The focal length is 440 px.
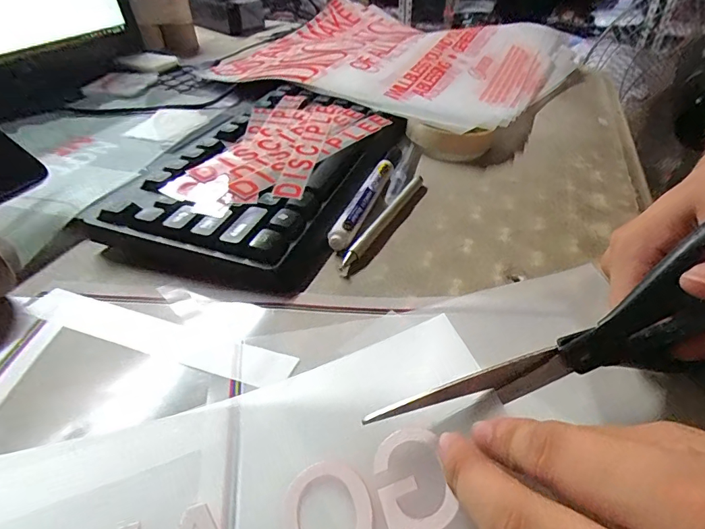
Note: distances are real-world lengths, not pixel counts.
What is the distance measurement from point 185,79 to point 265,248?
1.120 feet

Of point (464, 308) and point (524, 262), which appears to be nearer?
point (464, 308)

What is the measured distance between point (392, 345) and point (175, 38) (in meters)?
0.622

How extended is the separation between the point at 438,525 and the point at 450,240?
0.190 m

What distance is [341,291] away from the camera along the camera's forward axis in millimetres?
265

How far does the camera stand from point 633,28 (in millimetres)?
1964

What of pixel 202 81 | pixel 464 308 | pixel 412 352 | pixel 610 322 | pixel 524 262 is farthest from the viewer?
pixel 202 81

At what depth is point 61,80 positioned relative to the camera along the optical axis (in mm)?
460

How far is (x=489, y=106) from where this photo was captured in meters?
0.456

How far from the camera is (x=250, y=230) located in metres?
0.274

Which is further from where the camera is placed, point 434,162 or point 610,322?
point 434,162

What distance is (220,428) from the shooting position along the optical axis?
195 mm

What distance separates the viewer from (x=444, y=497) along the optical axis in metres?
0.158

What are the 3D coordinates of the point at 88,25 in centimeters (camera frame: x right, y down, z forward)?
(-40.2, -36.7, 72.6)

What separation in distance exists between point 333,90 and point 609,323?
36.4 cm

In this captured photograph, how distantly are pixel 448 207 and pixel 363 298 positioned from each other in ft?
0.408

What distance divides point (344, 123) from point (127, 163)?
0.584ft

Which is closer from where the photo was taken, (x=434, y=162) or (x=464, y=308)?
(x=464, y=308)

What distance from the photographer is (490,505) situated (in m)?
0.121

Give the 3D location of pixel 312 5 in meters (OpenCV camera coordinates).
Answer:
(-0.206, -1.380, 2.391)

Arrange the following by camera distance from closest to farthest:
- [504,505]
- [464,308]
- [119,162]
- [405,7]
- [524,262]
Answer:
[504,505] → [464,308] → [524,262] → [119,162] → [405,7]

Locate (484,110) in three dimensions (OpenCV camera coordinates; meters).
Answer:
(0.137, -0.159, 0.445)

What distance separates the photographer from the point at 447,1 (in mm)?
2319
